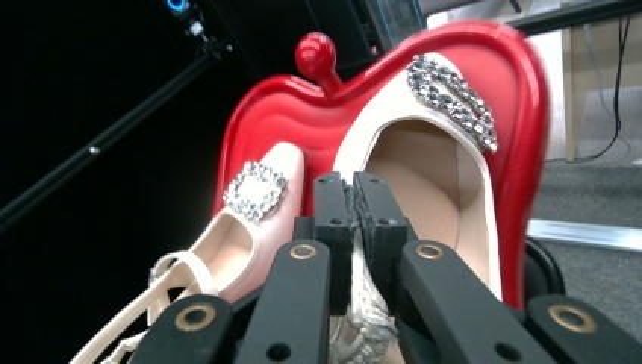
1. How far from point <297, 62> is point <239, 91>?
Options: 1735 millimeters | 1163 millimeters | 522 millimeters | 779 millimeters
1163 millimeters
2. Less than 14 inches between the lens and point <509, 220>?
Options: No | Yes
Yes
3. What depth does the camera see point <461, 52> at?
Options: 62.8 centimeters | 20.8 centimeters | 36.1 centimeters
20.8 centimeters
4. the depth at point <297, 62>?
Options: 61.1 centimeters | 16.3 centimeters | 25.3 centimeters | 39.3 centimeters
25.3 centimeters
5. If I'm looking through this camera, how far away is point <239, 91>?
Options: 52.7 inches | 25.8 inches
52.7 inches
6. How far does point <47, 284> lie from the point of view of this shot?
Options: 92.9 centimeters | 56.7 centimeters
92.9 centimeters
